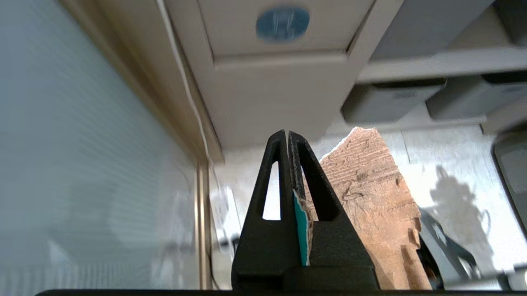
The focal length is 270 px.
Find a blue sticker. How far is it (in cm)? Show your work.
Position in the image: (282, 23)
Edges: (256, 24), (308, 24)
Span in the image = 308 - 256 = 52 px
Physical span: about 10.0 cm
Distance = focal length * physical span / span in the image = 270 * 10.0 / 52 = 51.9 cm
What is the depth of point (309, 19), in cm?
50.2
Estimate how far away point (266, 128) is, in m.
0.955
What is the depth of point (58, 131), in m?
0.282
